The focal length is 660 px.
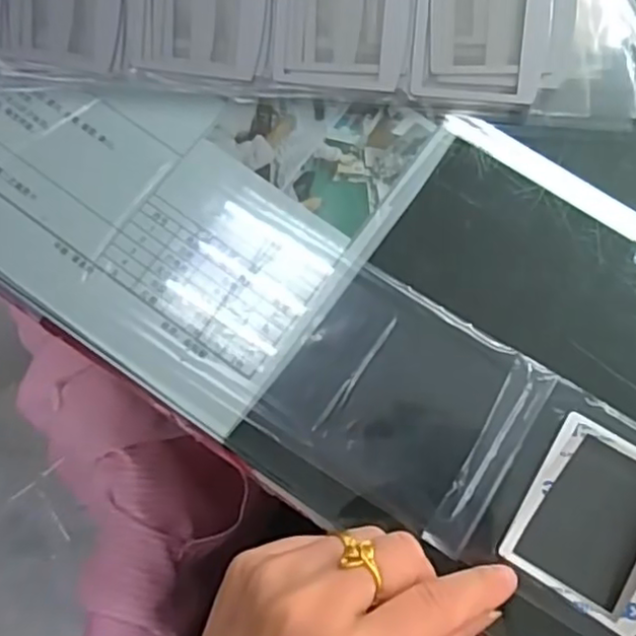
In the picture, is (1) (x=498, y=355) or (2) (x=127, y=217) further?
(2) (x=127, y=217)

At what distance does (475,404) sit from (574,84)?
15.7 centimetres

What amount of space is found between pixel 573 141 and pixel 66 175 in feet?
0.791

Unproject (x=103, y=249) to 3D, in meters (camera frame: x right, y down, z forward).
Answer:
(-0.096, -0.032, 0.312)

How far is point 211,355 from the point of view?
0.299 meters

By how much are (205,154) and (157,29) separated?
0.206 ft

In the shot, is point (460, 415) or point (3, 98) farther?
point (3, 98)

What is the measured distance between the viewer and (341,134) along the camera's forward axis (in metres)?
0.314

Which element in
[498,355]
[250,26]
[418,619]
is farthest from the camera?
[250,26]

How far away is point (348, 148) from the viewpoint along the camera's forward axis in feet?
1.024

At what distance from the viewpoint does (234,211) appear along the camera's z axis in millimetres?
310

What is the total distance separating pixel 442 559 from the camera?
262mm

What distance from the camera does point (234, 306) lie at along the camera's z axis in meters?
0.302

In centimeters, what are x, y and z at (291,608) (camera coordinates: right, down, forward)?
(-0.7, 9.4, 22.2)

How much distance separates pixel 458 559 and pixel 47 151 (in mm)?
264

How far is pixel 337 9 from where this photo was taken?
0.302 metres

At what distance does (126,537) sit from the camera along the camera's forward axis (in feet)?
1.564

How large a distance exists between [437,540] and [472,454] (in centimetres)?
3.7

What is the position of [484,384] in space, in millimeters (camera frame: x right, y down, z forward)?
(73, 29, 280)

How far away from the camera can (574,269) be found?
0.281 metres

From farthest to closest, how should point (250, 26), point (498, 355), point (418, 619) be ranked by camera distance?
point (250, 26) > point (498, 355) > point (418, 619)

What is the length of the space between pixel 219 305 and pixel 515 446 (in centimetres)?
14.3

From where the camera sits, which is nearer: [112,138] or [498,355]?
[498,355]
